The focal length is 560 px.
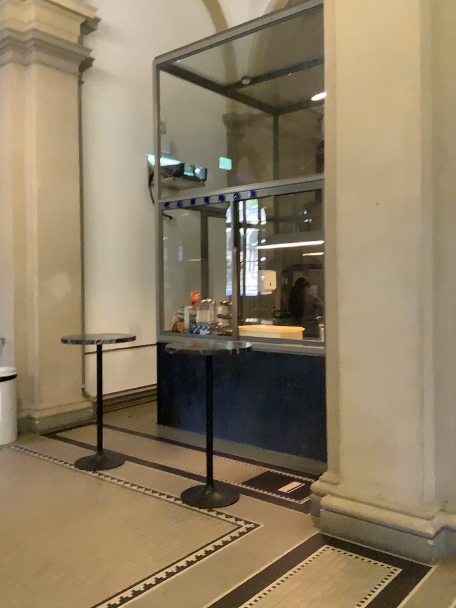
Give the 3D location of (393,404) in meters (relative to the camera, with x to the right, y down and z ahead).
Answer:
(0.98, 0.60, 3.38)

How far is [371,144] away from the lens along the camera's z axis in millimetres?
3389

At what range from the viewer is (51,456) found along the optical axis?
502cm

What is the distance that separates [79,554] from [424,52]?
11.6 ft

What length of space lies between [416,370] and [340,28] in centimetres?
218

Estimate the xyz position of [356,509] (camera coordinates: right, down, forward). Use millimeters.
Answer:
(776, 1245, 3457)

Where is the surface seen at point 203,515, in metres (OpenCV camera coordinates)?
(-0.16, 1.42, 3.82)

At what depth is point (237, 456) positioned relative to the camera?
16.5 feet

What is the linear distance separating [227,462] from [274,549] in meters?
1.59

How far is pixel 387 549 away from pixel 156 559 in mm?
1331

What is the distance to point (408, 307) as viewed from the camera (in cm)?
330

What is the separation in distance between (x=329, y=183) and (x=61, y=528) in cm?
281

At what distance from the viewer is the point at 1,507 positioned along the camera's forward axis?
3944 mm

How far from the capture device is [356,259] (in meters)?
3.48

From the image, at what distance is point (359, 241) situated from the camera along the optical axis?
347 centimetres

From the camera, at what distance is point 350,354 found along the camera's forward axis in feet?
11.5

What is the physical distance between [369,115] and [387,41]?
432mm

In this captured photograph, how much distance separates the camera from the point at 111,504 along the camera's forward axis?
13.1 feet
